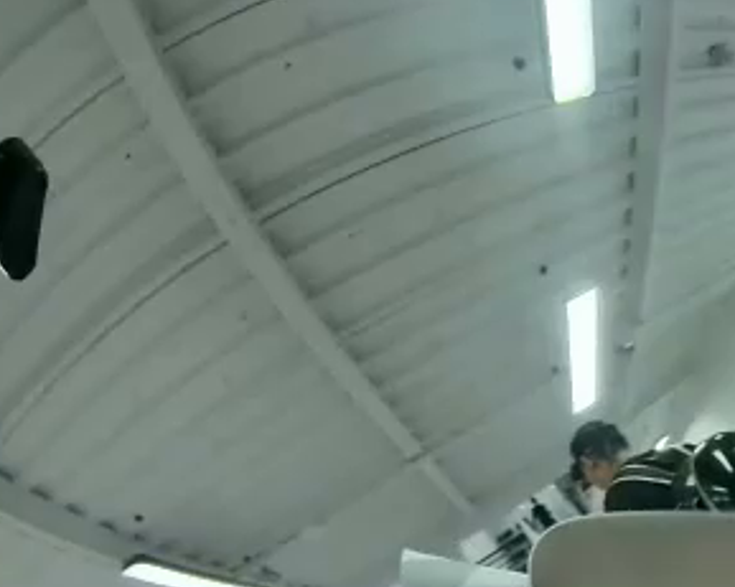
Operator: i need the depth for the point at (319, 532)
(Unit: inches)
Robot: 120.5
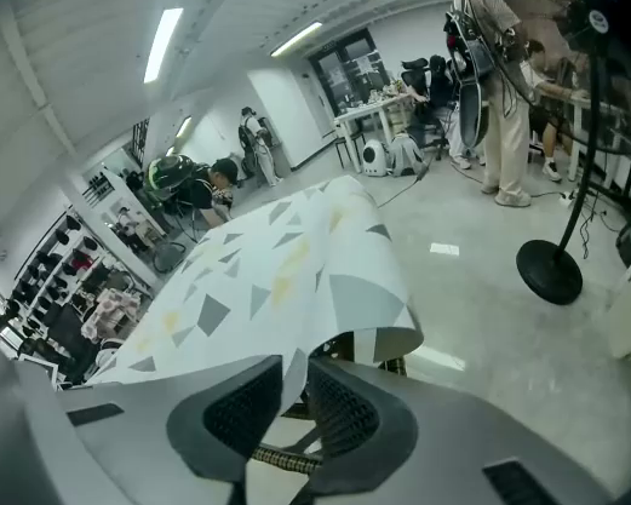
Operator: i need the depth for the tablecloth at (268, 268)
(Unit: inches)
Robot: 13.1
